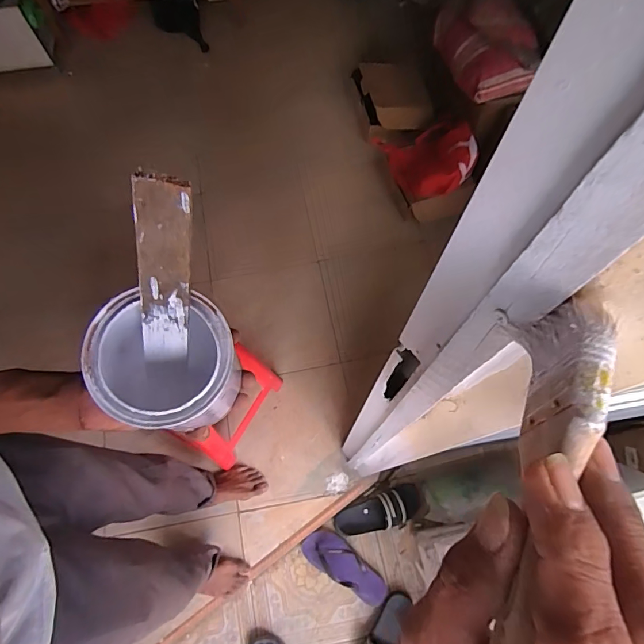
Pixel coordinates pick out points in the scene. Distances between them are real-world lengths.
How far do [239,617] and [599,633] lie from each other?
4.509ft

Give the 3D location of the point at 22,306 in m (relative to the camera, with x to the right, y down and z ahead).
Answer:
(-1.468, -0.076, 2.015)

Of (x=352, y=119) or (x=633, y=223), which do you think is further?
(x=352, y=119)

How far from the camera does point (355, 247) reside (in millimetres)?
1634

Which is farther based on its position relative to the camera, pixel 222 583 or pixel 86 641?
pixel 222 583

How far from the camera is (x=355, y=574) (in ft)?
3.959

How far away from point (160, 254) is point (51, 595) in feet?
1.514

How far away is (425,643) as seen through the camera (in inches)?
5.55

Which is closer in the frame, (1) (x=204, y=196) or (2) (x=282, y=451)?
(2) (x=282, y=451)

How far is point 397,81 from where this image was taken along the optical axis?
5.467ft

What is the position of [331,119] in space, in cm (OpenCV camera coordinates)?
(4.0, -95.5, 205.5)

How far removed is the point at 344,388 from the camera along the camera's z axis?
4.541 feet

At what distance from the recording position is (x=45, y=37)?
2073mm

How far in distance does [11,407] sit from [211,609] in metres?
1.100

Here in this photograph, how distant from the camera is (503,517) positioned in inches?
5.28

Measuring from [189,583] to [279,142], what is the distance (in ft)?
6.127

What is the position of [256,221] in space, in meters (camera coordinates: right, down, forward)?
(-0.270, -0.406, 1.726)

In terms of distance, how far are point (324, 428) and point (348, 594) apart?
479 mm

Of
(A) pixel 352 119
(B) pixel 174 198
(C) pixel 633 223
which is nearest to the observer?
(C) pixel 633 223

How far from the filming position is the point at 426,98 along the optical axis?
5.272 feet

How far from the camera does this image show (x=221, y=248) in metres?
1.665

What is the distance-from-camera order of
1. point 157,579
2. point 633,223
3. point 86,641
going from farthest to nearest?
1. point 157,579
2. point 86,641
3. point 633,223

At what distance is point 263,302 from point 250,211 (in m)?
0.408
